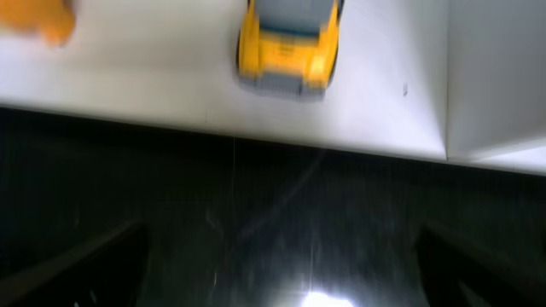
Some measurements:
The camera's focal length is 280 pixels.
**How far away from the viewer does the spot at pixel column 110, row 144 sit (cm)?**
27.8 cm.

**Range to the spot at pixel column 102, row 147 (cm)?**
27.7 cm.

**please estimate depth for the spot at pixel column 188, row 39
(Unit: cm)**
19.6 cm.

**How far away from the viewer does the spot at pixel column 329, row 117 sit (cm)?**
18.9 cm.

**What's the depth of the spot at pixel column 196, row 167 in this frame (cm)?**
27.6 cm.

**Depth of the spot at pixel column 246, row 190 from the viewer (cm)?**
27.2 cm.

